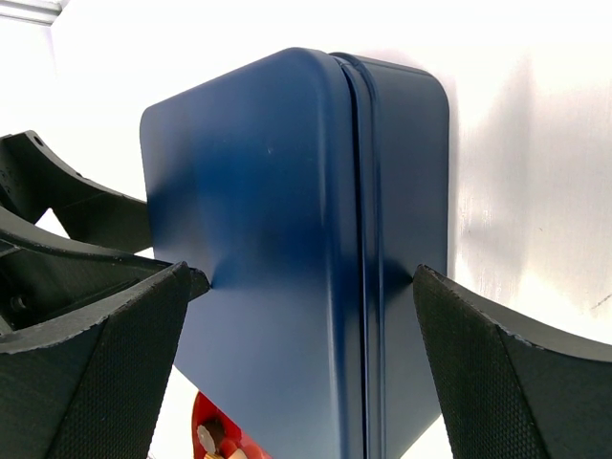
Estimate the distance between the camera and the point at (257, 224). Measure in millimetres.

155 mm

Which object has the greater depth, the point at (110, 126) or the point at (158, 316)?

the point at (110, 126)

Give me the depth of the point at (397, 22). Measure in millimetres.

168 mm

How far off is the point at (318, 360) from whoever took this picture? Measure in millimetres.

140 mm

